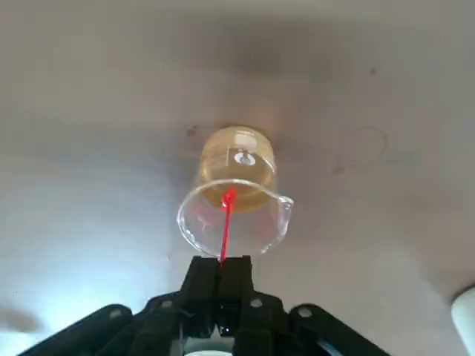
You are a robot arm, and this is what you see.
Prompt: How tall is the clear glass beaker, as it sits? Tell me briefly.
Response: As it sits, the clear glass beaker is 9.1 cm tall.

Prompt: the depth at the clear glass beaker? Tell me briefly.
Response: Seen from the camera, the clear glass beaker lies at a depth of 21.4 cm.

